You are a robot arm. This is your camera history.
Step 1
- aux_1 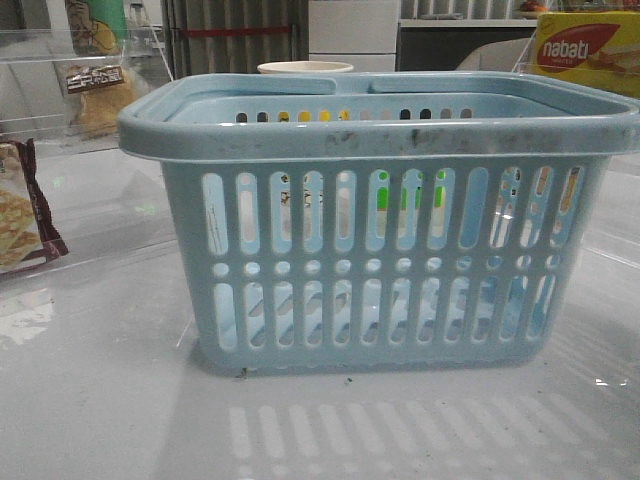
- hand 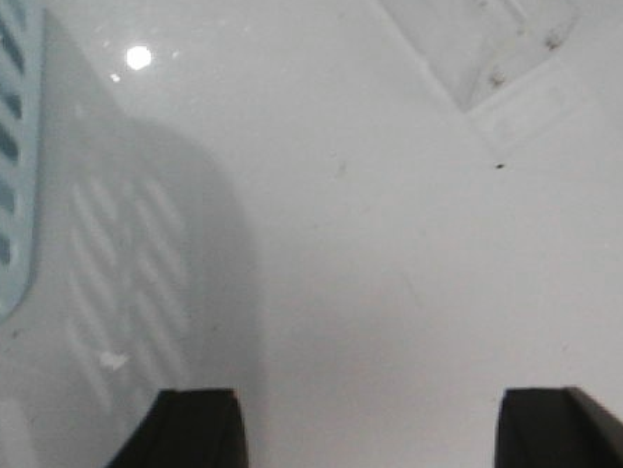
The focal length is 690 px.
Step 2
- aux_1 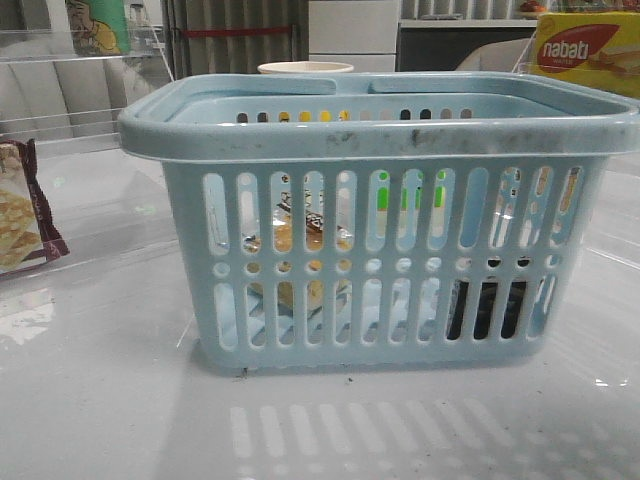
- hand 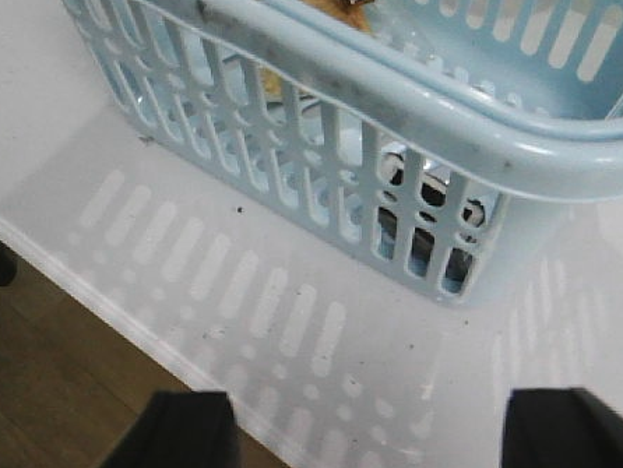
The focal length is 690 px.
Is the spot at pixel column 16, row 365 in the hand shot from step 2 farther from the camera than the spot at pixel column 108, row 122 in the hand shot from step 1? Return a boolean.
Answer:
True
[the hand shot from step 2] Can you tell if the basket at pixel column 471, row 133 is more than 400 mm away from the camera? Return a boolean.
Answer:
False
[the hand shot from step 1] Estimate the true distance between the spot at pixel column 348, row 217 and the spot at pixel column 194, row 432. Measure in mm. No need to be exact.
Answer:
212 mm.
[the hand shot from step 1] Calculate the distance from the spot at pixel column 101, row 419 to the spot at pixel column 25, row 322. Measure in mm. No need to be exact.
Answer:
52 mm.
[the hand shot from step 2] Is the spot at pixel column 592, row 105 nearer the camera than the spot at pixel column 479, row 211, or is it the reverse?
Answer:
The spot at pixel column 479, row 211.
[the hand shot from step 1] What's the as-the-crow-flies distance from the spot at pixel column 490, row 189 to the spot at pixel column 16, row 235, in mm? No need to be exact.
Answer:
198 mm.
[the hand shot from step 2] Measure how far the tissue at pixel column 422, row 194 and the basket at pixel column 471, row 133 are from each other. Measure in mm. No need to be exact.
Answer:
95 mm.
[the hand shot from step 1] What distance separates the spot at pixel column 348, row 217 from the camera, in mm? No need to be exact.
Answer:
305 mm.
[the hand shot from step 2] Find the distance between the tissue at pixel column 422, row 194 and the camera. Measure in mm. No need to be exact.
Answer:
289 mm.
